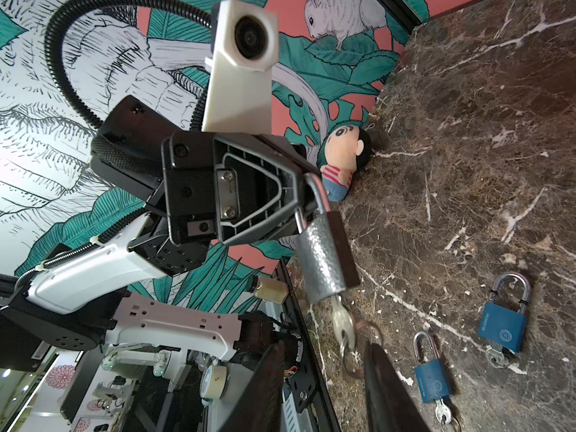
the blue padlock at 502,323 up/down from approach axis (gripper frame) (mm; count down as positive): 128
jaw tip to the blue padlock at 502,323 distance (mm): 258
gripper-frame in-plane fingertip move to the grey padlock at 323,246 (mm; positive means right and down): 2, -32
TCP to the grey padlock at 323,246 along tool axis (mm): 20
